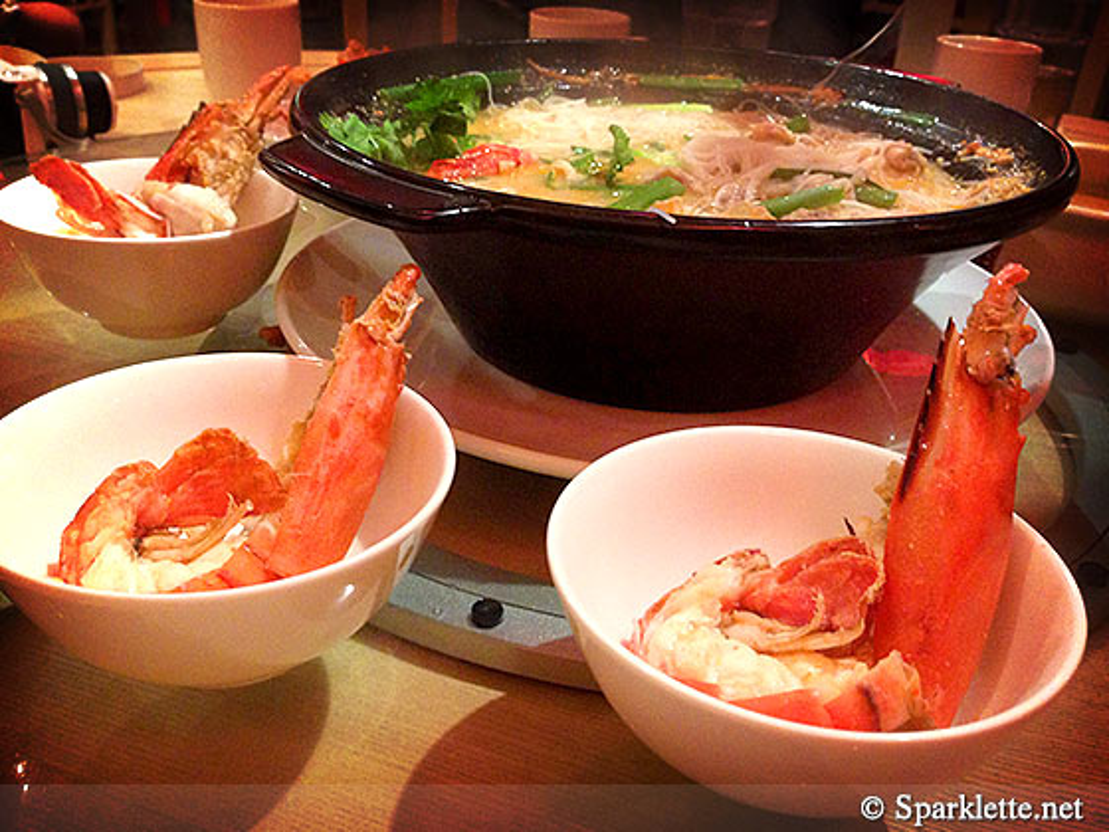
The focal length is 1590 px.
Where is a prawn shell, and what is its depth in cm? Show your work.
Pixel: (949, 529)
Endpoints: (933, 720), (957, 331)
Size in pixels = √((957 − 933)² + (720 − 331)²) = 390 px
True size ≈ 9.5 cm
Depth = focal length × true size / size in pixels = 1590 × 9.5 / 390 = 38.7 cm
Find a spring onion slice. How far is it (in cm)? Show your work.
Pixel: (646, 193)
Endpoints: (608, 205), (684, 185)
Size in pixels = √((684 − 608)² + (205 − 185)²) = 79 px
True size ≈ 2.7 cm
Depth = focal length × true size / size in pixels = 1590 × 2.7 / 79 = 54.3 cm
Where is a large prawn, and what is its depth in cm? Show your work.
Pixel: (862, 597)
Endpoints: (751, 708), (1032, 331)
Size in pixels = √((1032 − 751)² + (708 − 331)²) = 470 px
True size ≈ 11.5 cm
Depth = focal length × true size / size in pixels = 1590 × 11.5 / 470 = 38.9 cm
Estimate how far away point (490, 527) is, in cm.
49.4
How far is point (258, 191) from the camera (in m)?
0.61
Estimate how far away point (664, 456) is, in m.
0.43
